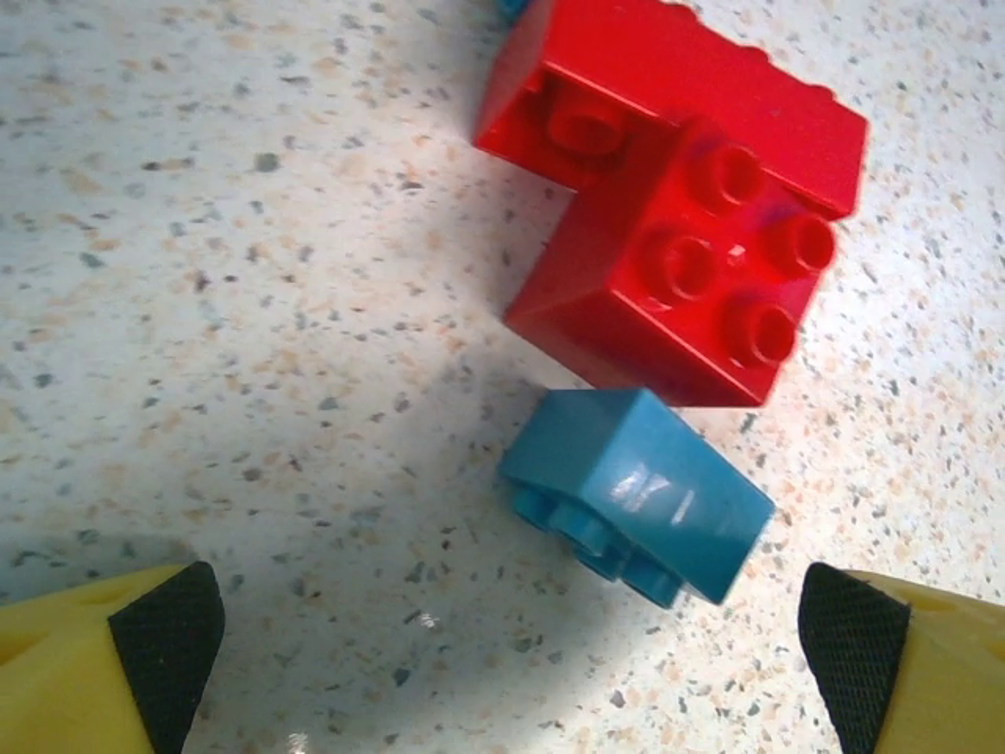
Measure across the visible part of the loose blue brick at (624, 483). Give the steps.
Real span ≈ 4.3 cm
Opposite edges: (533, 415), (739, 570)
Span in pixels = sqrt((739 - 533)^2 + (570 - 415)^2) = 258 px
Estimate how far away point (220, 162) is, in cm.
9.9
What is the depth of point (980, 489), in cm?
16.5
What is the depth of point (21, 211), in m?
0.089
